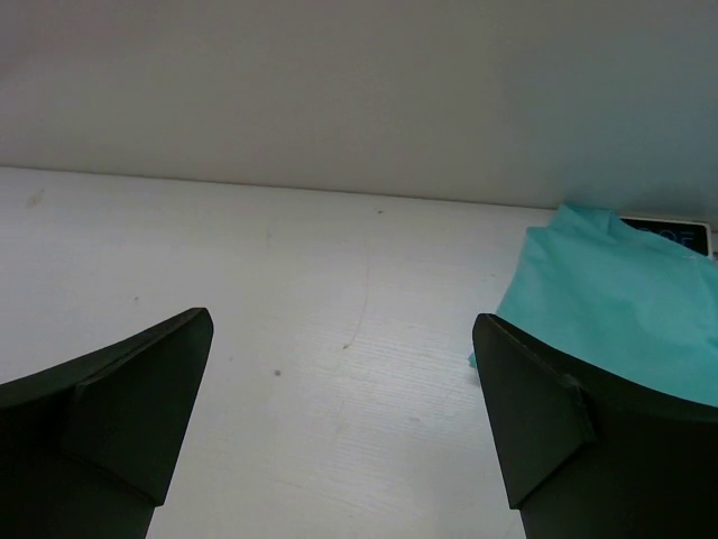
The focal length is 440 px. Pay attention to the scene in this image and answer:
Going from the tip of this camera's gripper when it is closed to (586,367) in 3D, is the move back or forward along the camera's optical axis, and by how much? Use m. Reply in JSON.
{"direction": "back", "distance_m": 0.053}

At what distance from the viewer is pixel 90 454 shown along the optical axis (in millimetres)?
83

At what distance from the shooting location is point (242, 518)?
397mm

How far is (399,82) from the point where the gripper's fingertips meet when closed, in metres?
0.26

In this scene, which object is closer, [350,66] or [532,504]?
[532,504]

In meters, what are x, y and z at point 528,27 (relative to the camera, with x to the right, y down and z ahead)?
(0.111, -0.162, 0.284)

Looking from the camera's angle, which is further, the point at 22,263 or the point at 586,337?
the point at 22,263

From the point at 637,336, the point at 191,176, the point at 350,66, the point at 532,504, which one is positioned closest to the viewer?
the point at 532,504

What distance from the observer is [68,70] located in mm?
418

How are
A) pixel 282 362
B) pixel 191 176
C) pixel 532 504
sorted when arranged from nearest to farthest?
1. pixel 532 504
2. pixel 282 362
3. pixel 191 176

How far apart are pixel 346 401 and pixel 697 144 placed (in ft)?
1.22

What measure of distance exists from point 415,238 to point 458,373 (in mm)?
153

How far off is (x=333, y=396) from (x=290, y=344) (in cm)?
7.5

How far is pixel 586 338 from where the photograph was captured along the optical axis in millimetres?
386

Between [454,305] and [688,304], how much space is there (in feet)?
0.67

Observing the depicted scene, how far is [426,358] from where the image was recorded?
0.43m

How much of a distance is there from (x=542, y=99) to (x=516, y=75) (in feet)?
0.10

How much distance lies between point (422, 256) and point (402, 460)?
0.676 ft

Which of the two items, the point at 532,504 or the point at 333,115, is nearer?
the point at 532,504

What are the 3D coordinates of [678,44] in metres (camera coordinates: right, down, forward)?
(0.202, -0.147, 0.275)

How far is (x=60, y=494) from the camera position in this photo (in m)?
0.07

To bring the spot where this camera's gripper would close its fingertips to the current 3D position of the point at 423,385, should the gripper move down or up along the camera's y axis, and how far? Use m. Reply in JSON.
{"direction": "down", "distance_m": 0.087}

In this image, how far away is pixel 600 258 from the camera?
41.3cm

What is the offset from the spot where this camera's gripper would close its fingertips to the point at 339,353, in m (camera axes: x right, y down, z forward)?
(-0.014, 0.062, 0.298)

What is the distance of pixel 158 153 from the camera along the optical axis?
521 millimetres

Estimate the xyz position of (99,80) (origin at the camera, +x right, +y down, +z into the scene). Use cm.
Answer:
(-25.2, -19.0, 42.1)

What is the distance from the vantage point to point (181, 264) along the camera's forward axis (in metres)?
0.54
